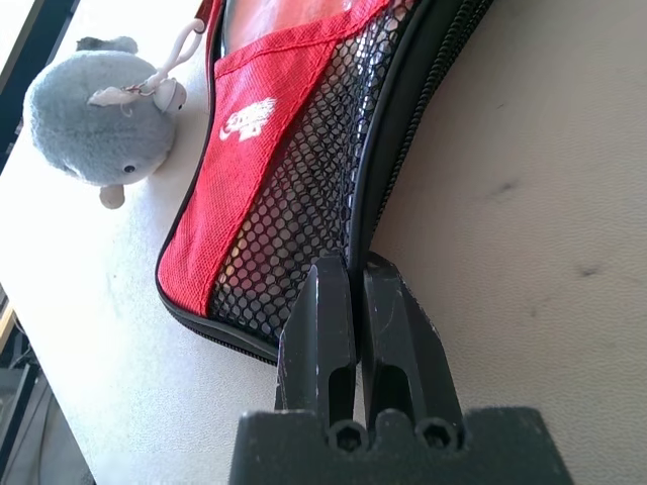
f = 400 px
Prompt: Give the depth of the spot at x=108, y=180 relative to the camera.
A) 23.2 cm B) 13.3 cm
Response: A

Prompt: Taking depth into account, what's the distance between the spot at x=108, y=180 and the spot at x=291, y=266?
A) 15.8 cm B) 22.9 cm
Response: A

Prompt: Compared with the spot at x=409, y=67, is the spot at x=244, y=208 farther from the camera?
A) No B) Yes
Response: B

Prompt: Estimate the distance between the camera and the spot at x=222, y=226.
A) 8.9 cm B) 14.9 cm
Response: B

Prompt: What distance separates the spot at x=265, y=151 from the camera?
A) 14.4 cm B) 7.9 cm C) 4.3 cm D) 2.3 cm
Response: A

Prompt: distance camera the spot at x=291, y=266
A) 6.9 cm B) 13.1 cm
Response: B

